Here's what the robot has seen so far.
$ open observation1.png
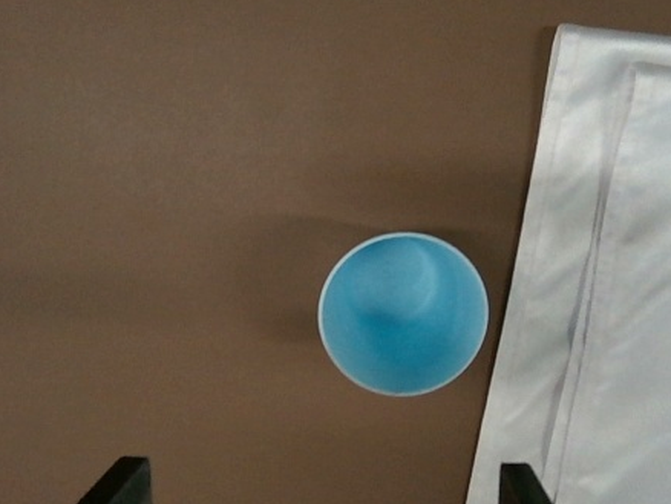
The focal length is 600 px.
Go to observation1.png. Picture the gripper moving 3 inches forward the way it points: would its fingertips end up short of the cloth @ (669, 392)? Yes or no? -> Yes
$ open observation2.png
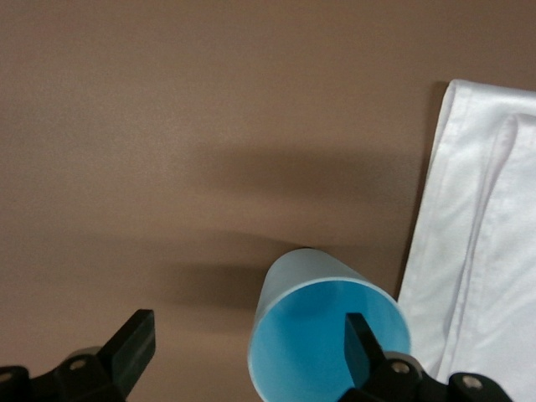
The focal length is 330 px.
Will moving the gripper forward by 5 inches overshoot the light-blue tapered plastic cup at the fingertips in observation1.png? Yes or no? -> No
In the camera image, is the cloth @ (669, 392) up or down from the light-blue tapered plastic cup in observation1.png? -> down
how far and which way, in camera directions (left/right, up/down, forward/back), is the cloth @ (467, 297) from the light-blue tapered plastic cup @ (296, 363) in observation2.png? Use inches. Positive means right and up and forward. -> [+5.0, +1.0, +1.8]
